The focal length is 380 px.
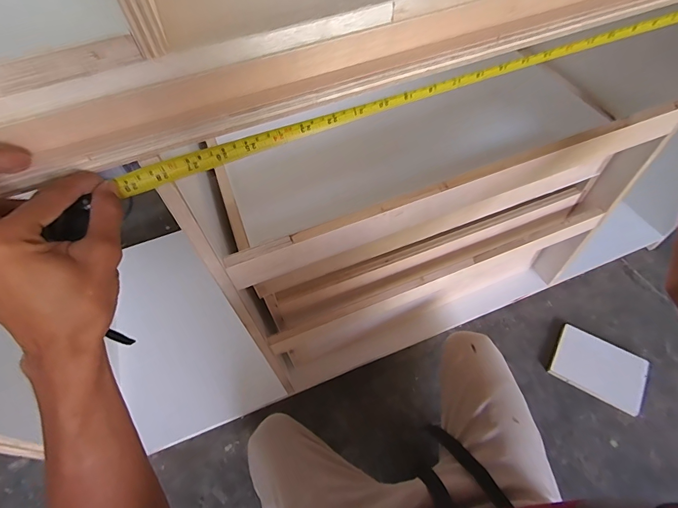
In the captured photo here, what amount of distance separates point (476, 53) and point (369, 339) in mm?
732

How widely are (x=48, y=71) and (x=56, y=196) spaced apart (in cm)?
7.8

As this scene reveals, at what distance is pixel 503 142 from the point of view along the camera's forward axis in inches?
30.70

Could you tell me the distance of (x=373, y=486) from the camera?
594 mm

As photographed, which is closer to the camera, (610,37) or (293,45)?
(293,45)

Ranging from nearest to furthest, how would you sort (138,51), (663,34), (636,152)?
1. (138,51)
2. (663,34)
3. (636,152)

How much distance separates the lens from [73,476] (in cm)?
25.6

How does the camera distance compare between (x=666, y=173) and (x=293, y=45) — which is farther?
(x=666, y=173)

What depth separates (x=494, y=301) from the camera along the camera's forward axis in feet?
3.242

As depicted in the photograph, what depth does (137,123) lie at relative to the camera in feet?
0.945

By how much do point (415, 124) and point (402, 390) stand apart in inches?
24.28

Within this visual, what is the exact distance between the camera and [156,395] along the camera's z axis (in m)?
0.840

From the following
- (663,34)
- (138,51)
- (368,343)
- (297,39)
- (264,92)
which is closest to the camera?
(138,51)

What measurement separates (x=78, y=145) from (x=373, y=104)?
0.241m

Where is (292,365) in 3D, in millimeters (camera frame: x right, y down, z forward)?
(-106, 255, 869)

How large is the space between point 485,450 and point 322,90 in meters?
0.587

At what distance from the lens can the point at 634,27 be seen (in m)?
0.385

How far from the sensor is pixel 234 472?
845 mm

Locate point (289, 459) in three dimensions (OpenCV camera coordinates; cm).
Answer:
(-8.7, 35.8, 66.0)

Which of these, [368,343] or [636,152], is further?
[368,343]

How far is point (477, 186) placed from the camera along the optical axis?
50.0cm

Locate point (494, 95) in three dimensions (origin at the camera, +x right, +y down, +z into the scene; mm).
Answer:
(307, -312, 746)

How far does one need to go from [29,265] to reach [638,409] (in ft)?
3.620
